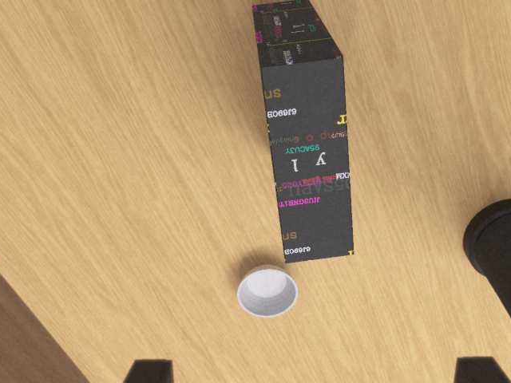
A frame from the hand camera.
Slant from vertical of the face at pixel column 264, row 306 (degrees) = 26°
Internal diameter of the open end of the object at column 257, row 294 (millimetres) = 58 millimeters
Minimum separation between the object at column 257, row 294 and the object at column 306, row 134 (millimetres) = 116 millimeters
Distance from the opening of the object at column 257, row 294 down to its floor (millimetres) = 20 millimeters
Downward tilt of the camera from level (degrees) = 61°
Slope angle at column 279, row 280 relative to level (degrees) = 0°
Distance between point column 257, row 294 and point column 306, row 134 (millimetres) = 311 millimeters
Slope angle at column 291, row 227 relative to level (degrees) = 0°
